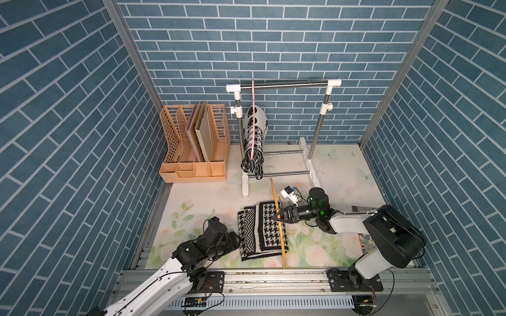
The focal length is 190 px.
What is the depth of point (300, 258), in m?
0.811
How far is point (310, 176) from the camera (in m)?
1.047
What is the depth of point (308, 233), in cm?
87.8
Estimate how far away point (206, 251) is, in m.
0.609
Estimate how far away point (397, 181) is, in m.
0.956
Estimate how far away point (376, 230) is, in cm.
47.6
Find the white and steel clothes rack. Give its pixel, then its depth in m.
(312, 172), 1.052 m
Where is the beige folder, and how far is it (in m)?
(203, 133), 0.896 m
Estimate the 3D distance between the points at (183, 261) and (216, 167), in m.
0.546
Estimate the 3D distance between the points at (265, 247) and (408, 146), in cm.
78.6
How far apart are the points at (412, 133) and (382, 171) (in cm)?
28.0
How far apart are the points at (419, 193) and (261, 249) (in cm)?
70.6
